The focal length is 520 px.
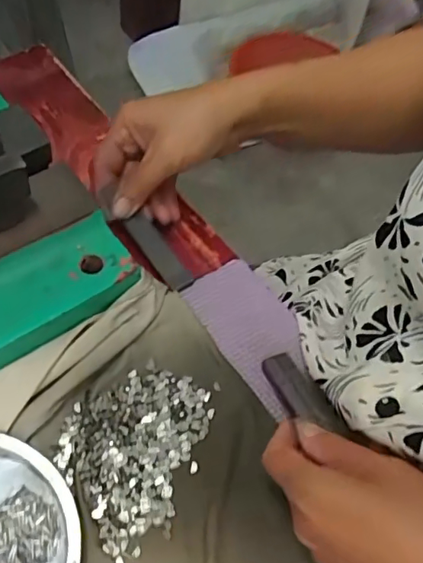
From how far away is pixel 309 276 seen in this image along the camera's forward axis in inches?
19.03

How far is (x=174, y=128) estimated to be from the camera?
0.387 metres

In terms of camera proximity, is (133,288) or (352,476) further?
(133,288)

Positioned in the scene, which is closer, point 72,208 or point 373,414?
point 373,414

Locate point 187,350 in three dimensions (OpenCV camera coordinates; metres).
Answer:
(-0.017, 0.049, 0.351)

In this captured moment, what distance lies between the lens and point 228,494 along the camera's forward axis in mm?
297

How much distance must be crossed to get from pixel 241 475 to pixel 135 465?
0.213 ft

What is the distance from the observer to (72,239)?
1.066 feet

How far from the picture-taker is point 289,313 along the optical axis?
1.279 ft

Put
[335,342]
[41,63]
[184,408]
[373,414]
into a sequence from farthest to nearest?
[41,63]
[335,342]
[184,408]
[373,414]

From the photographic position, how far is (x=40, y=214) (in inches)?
12.55

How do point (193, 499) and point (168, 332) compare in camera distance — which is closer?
point (193, 499)

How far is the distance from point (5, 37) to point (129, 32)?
1.067 metres

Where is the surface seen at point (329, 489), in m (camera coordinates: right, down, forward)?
(0.057, 0.102, 0.244)

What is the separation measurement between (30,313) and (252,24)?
173.5 centimetres

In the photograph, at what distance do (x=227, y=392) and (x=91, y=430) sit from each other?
0.091 m

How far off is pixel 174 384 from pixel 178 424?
0.089 ft

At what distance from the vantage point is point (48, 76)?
0.500 meters

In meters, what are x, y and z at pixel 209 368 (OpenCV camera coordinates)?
(-0.003, 0.061, 0.344)

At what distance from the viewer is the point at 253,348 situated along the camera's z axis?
36.2 centimetres

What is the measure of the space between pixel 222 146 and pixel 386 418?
0.229m

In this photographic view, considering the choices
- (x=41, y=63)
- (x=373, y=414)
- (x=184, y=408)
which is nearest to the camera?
(x=373, y=414)

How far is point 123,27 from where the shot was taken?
214.5 cm
